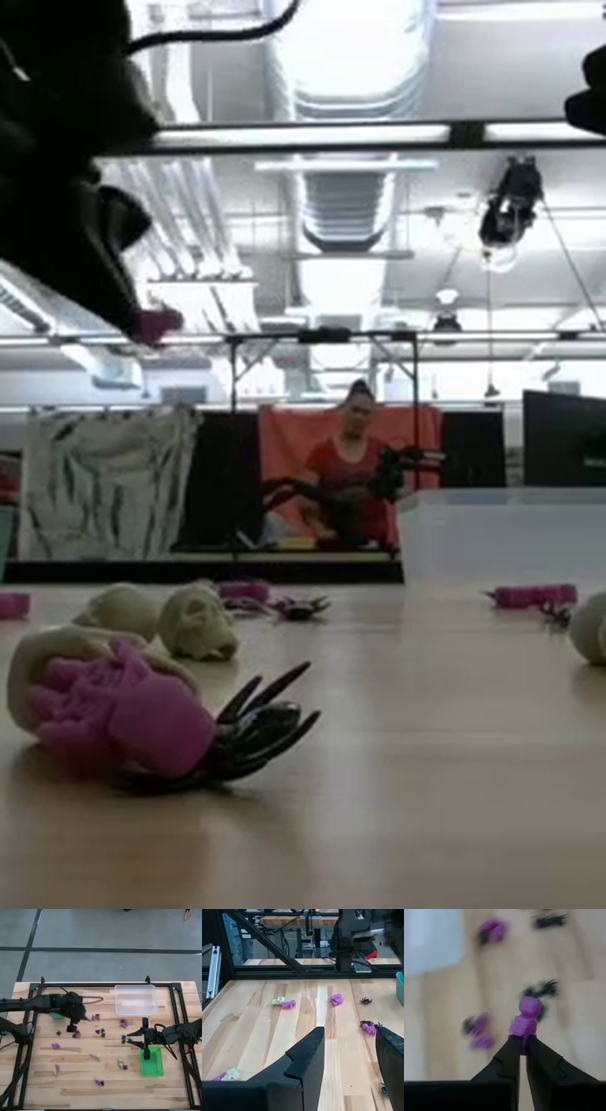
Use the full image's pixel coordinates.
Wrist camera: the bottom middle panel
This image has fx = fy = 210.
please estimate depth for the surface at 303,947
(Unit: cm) ~257.7 centimetres.
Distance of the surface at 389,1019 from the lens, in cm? ~45.4 centimetres.
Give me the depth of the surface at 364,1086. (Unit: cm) ~31.6 centimetres.
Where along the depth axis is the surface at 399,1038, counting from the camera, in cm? ~8.6 centimetres.
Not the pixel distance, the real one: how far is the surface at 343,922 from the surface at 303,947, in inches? ~82.3 inches.
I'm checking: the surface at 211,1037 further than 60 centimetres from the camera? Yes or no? No.
